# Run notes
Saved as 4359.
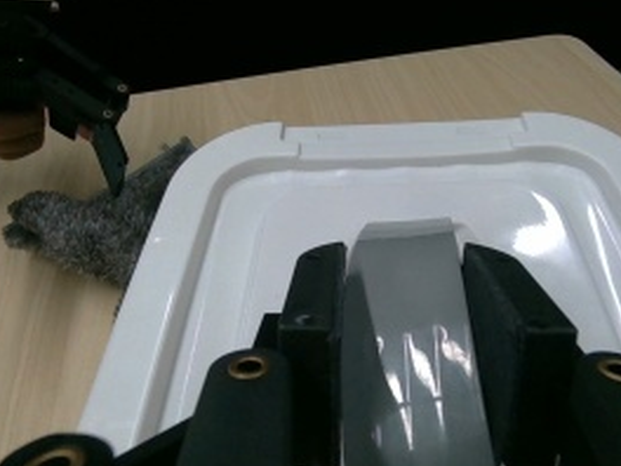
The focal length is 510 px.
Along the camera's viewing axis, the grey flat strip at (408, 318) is 8.3 cm out.
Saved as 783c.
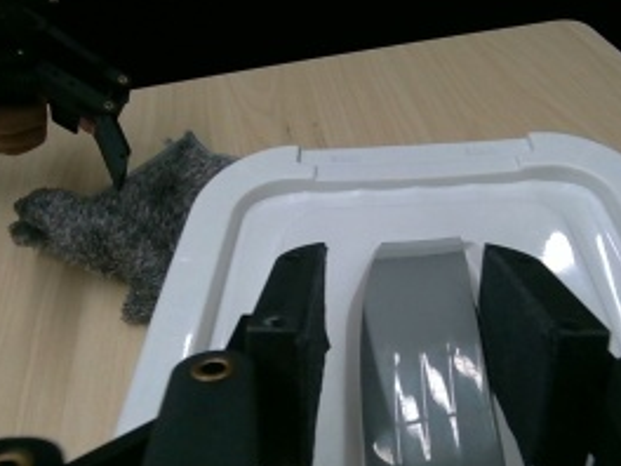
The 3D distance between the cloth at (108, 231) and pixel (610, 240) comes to 27.1 cm.
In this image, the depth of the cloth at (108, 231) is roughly 32.0 cm.
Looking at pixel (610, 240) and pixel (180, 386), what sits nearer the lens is pixel (180, 386).
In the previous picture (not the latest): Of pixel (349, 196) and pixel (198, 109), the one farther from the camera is pixel (198, 109).
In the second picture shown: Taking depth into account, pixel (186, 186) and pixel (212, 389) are 31.7 cm apart.
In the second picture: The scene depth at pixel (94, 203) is 33.9 cm.
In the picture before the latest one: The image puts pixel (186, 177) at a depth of 18.3 cm.
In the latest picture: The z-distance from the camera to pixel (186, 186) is 36.9 cm.
